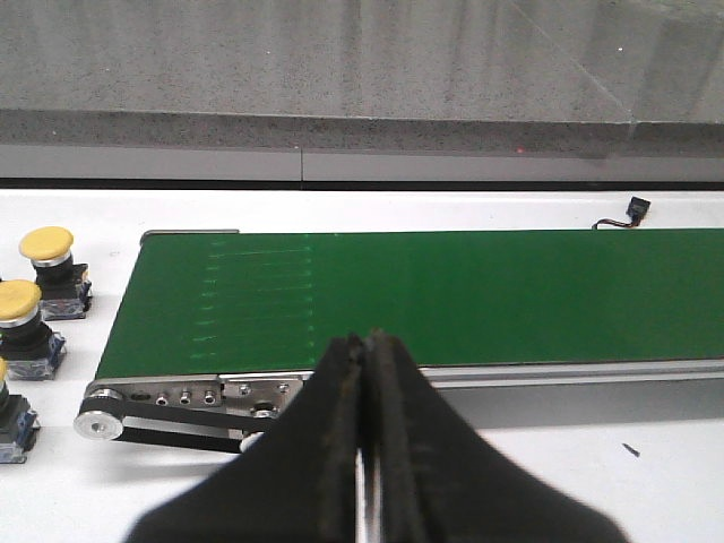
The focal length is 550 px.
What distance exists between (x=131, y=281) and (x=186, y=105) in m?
0.246

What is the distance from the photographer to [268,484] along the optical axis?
0.065 metres

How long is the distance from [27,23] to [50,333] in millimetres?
551

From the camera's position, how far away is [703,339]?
0.399 meters

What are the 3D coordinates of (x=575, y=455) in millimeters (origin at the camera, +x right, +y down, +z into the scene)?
(152, 149, 400)

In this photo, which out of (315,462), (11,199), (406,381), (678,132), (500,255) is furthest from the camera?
(678,132)

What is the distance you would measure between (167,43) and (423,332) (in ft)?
1.821

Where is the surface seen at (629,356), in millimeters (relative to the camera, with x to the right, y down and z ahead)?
(183, 76, 384)

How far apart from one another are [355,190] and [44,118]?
33.6cm

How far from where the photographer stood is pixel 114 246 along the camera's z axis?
1.811 ft

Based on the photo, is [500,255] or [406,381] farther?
[500,255]

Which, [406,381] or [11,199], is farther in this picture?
[11,199]

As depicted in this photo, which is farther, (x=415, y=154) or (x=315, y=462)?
(x=415, y=154)

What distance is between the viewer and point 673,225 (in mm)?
643

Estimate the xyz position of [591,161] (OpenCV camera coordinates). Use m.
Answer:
(0.273, -0.102, 0.669)

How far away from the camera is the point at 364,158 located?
64.0 cm

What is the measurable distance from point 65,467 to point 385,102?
46.2 cm

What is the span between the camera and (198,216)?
0.599 meters

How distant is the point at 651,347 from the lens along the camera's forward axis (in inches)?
15.42

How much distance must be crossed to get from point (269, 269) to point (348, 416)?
1.178 ft

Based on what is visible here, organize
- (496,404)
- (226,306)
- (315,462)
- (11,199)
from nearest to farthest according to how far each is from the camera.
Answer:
1. (315,462)
2. (226,306)
3. (496,404)
4. (11,199)

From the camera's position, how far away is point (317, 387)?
93 mm

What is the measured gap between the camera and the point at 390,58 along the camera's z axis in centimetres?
74.6
